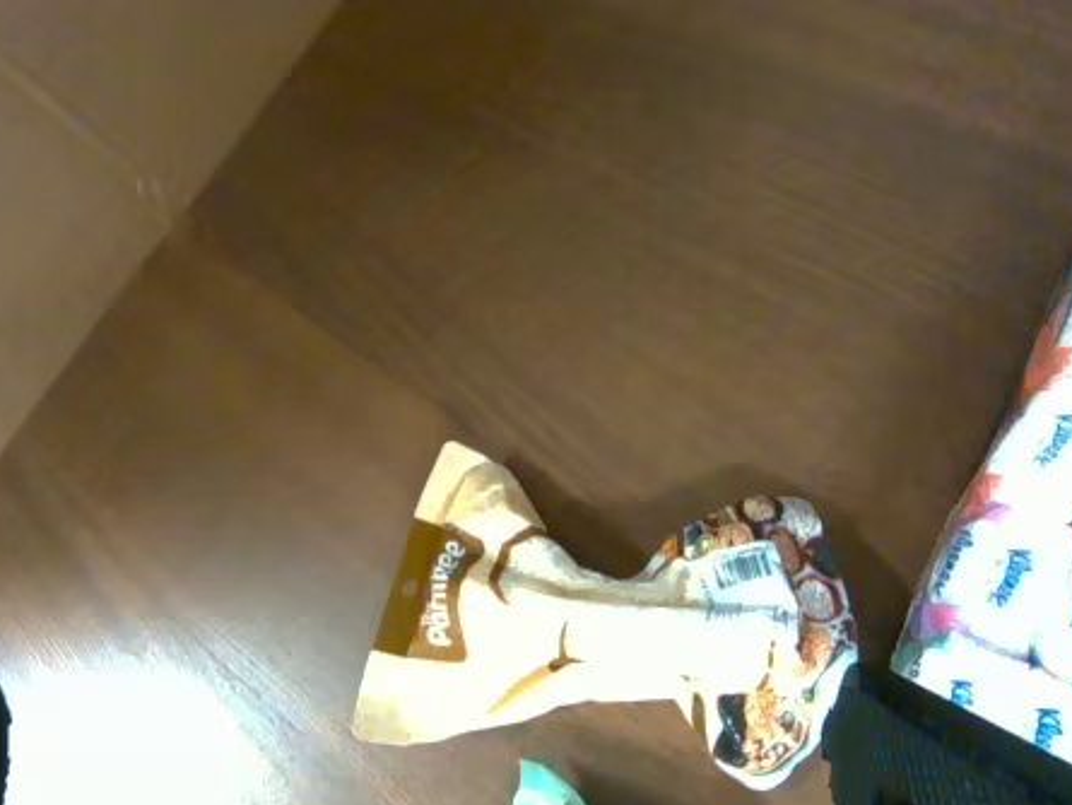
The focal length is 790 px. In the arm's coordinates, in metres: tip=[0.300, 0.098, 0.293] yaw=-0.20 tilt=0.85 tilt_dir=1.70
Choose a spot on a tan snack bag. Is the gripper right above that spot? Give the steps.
Tan snack bag: at (519, 637)
Where the gripper would land: (664, 708)
Gap right in the image: about -0.059 m
Gap up in the image: about 0.031 m
Image right, in the arm's axes = (cos(yaw), sin(yaw)) = (cos(-0.20), sin(-0.20)) = (0.980, -0.199)
Image up, in the arm's axes = (-sin(yaw), cos(yaw)) = (0.199, 0.980)
Move = gap right * image right + gap up * image up = -0.059 * (0.980, -0.199) + 0.031 * (0.199, 0.980) = (-0.052, 0.042) m
Goal = tip + move = (0.300, 0.098) + (-0.052, 0.042) = (0.248, 0.140) m
Length of the move = sqrt((-0.052)^2 + 0.042^2) = 0.067 m
Lined up (within 0.02 m)? 0.067 >= 0.02, so no
